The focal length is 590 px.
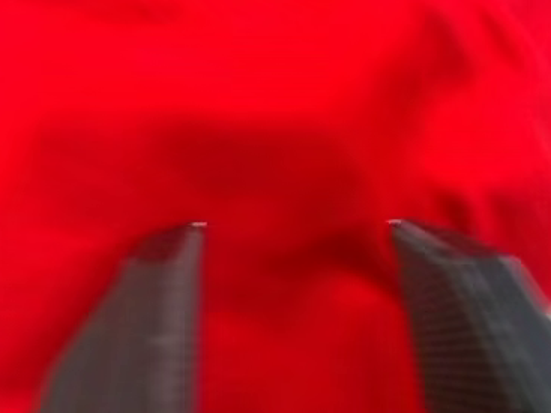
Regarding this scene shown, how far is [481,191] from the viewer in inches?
5.25

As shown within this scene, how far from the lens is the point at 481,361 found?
68 mm

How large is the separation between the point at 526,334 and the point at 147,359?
0.042 metres

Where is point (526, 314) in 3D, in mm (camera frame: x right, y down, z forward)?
(28, 12, 69)

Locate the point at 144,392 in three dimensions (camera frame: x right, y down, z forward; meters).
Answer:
(-0.013, 0.019, 0.060)

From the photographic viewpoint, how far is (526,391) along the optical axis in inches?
2.46

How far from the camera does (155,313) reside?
69mm

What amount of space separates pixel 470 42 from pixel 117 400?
0.122 metres

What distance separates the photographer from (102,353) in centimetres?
6.4

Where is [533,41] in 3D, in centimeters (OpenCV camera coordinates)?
(6.7, -4.3, 15.7)

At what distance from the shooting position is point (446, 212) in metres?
0.129

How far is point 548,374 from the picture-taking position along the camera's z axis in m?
0.064

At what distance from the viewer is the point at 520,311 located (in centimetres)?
7.0

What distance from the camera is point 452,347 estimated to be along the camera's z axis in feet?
0.245

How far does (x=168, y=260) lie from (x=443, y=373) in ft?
0.125

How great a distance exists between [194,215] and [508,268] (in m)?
0.048

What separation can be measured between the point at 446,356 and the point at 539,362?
1.4cm
